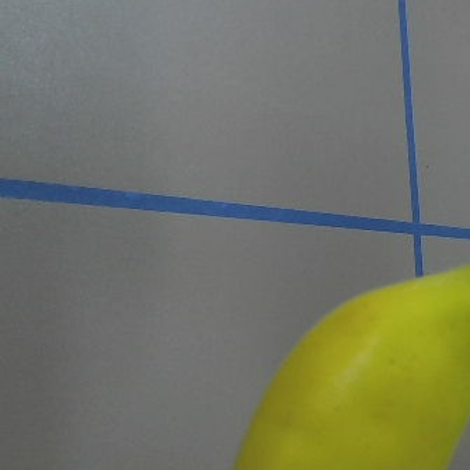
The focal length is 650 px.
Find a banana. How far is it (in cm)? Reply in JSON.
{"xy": [366, 408], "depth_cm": 11.8}
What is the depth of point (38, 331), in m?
0.337
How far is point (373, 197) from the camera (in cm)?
52.1
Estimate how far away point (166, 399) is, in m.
0.379
